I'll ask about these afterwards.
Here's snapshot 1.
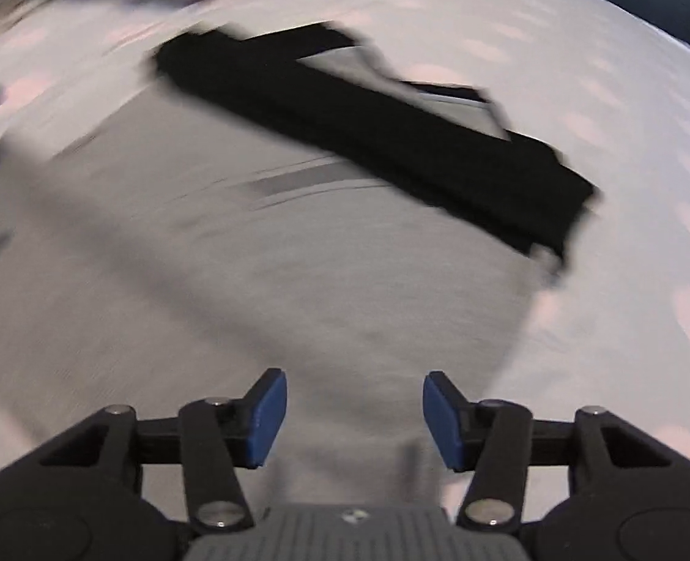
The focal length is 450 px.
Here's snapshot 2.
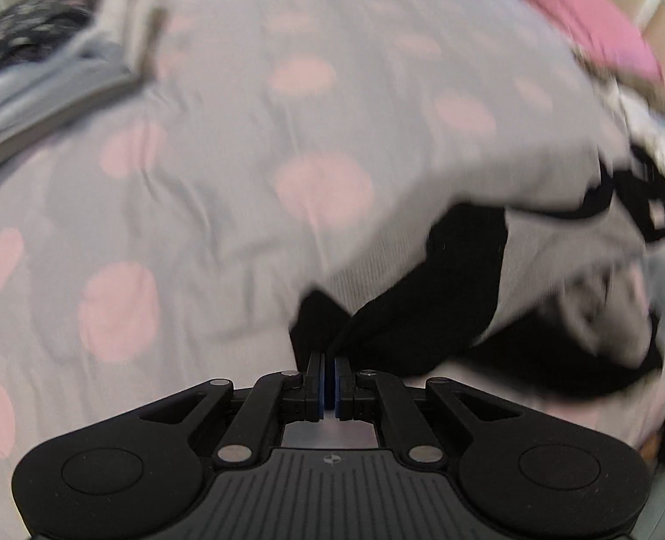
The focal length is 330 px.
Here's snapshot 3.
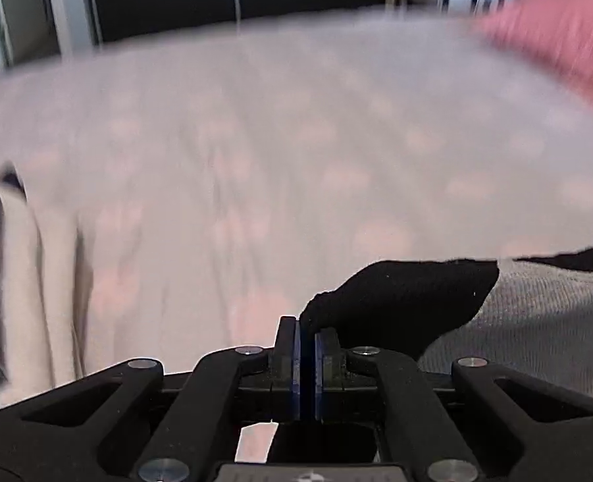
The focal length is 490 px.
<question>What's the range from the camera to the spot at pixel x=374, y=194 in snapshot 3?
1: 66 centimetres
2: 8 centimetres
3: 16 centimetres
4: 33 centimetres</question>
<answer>1: 66 centimetres</answer>
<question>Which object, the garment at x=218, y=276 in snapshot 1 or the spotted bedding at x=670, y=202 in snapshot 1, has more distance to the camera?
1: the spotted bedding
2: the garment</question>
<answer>1: the spotted bedding</answer>
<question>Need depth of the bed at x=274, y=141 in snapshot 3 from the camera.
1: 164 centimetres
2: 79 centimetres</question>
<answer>2: 79 centimetres</answer>
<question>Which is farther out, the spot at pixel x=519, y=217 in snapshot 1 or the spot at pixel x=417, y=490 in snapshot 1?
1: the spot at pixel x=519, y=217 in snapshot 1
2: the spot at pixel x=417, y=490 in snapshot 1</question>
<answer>1: the spot at pixel x=519, y=217 in snapshot 1</answer>
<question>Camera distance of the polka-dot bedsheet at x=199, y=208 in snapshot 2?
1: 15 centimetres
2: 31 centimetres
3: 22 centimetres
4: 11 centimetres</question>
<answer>3: 22 centimetres</answer>
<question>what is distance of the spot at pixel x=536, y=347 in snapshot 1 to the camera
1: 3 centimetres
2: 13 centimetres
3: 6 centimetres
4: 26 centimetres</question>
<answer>4: 26 centimetres</answer>
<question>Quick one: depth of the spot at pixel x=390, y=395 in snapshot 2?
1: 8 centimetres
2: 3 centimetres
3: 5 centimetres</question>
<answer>1: 8 centimetres</answer>
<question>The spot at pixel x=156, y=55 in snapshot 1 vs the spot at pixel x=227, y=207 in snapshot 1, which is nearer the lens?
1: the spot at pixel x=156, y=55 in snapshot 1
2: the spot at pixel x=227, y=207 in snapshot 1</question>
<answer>2: the spot at pixel x=227, y=207 in snapshot 1</answer>
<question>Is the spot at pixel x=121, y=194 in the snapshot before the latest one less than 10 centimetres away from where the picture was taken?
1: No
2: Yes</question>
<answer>1: No</answer>
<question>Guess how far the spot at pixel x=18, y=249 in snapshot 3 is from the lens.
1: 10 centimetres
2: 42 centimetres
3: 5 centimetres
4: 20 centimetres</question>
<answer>2: 42 centimetres</answer>
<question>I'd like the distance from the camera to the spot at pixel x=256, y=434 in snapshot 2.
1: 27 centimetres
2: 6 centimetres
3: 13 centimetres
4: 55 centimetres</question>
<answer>2: 6 centimetres</answer>
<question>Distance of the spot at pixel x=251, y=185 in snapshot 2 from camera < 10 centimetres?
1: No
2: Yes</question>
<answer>1: No</answer>
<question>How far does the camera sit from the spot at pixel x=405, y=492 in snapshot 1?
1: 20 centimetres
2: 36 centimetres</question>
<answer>1: 20 centimetres</answer>
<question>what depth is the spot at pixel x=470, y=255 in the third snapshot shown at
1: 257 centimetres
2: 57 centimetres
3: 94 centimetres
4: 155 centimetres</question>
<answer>2: 57 centimetres</answer>
